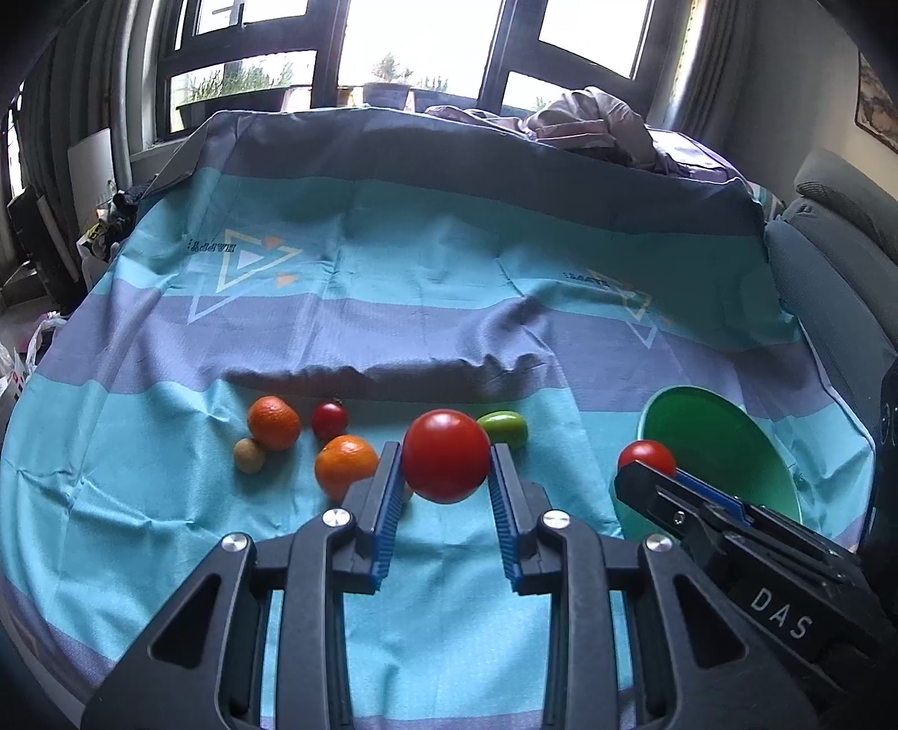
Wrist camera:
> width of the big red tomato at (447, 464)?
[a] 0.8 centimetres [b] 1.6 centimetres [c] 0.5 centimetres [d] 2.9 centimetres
[d]
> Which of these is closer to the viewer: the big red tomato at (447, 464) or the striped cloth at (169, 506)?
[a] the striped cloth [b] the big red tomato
[b]
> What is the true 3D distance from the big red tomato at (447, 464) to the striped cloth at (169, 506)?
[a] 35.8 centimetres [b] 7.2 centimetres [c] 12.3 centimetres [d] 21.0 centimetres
[d]
